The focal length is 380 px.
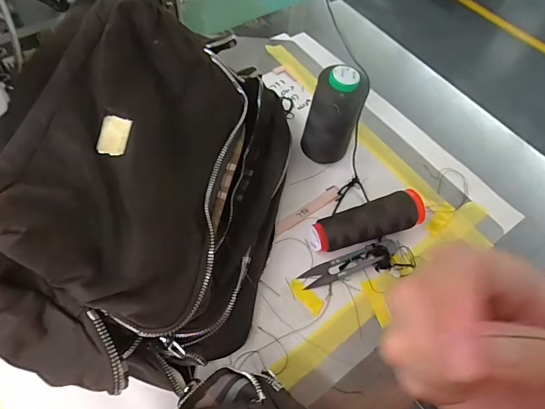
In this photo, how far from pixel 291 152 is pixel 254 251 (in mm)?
146

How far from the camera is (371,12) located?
2.117 m

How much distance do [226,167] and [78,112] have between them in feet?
0.390

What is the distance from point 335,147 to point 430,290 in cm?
31.8

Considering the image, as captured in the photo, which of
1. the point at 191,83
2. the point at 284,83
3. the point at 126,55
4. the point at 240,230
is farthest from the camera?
the point at 284,83

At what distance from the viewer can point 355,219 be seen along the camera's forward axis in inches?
14.59

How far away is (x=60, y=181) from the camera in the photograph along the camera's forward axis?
24.1 cm

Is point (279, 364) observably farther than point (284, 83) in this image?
No

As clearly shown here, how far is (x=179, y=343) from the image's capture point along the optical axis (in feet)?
1.013

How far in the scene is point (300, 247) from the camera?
1.298 feet

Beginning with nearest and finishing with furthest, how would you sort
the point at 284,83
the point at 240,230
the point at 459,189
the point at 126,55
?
1. the point at 126,55
2. the point at 240,230
3. the point at 459,189
4. the point at 284,83

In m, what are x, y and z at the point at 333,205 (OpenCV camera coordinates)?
(0.068, 0.001, 0.424)

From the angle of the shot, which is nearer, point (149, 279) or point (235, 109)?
point (149, 279)

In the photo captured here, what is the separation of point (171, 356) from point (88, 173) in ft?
0.535

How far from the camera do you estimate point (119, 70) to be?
0.269 m

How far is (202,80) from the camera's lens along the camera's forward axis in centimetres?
31.5

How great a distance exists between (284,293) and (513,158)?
342 mm

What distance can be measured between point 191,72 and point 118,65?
0.059 meters

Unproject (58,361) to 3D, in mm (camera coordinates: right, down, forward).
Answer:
(-129, 95, 229)

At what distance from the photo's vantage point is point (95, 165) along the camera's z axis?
252mm

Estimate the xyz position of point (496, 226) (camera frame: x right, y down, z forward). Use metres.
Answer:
(0.246, 0.024, 0.418)

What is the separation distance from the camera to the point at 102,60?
0.265m

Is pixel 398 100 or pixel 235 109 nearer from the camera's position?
pixel 235 109
